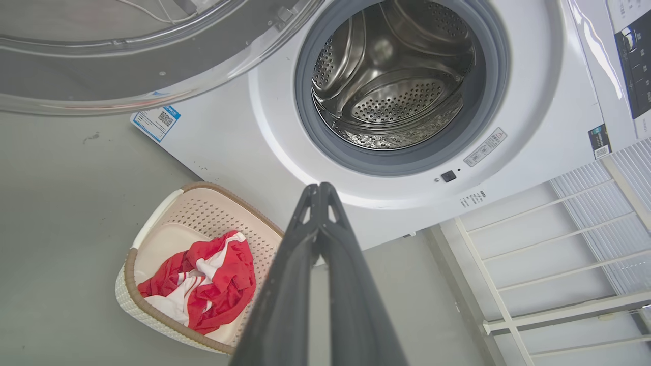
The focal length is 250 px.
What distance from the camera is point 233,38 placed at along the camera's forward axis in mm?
270

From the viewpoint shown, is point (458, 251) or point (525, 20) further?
point (458, 251)

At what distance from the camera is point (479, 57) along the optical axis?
37.2 centimetres

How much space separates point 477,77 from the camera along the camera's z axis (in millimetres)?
402

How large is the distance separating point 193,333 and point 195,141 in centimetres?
36.3

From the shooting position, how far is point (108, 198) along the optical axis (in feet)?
1.524

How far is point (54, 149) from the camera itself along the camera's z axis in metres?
0.436

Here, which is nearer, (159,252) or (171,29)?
(171,29)

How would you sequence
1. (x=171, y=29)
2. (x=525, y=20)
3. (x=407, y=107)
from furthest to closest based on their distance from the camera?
(x=407, y=107)
(x=525, y=20)
(x=171, y=29)

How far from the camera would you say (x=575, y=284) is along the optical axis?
1.302 meters

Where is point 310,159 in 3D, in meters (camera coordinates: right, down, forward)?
(-0.025, -0.033, 0.533)

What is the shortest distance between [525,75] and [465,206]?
0.863ft

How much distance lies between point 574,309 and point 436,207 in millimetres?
1493

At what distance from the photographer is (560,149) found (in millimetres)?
415

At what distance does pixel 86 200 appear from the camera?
43.8cm

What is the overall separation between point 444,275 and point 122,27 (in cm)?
186.4

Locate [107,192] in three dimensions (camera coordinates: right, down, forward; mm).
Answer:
(-410, 34, 468)

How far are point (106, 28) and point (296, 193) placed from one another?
0.422m

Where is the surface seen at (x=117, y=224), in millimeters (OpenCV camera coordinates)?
(-378, 91, 455)

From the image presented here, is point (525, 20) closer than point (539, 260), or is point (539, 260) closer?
point (525, 20)

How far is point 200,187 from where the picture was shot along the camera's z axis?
0.455 m

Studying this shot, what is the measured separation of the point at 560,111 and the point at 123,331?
788mm

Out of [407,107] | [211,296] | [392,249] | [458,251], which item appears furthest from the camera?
[458,251]
